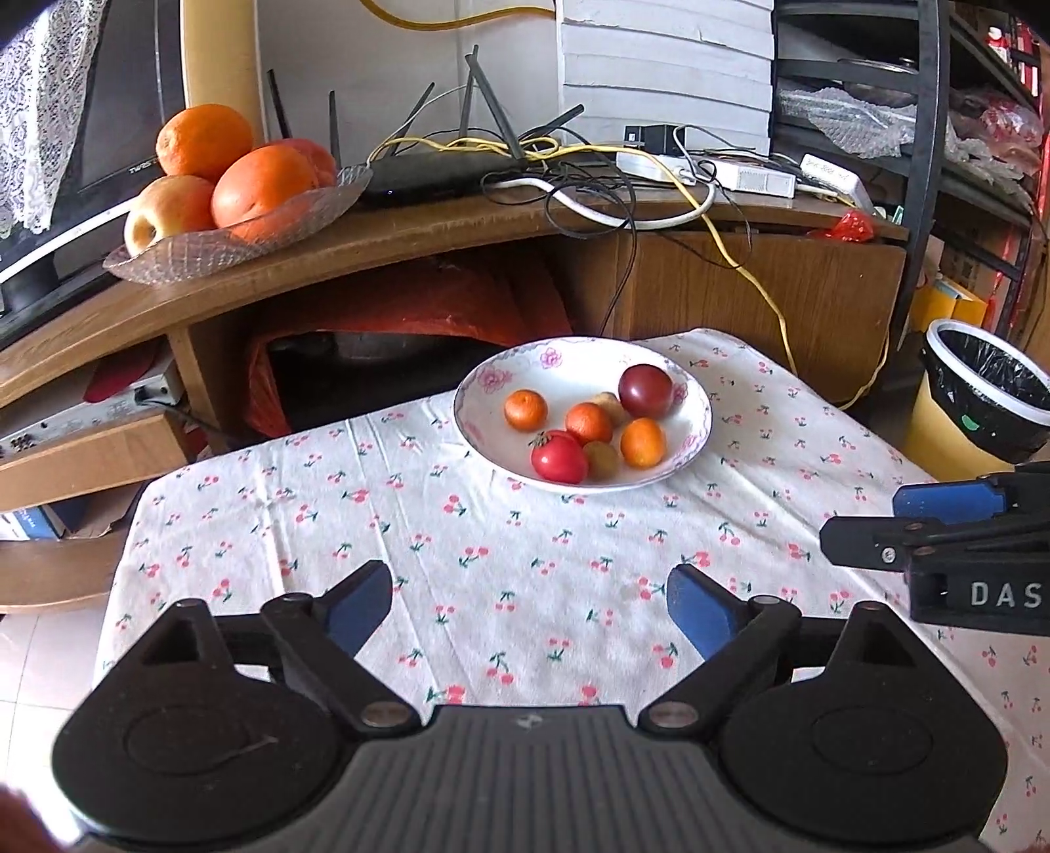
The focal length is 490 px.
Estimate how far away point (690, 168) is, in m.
0.488
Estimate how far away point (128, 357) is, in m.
0.349
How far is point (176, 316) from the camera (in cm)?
28.4
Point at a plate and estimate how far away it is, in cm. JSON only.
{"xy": [566, 371], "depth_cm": 40.6}
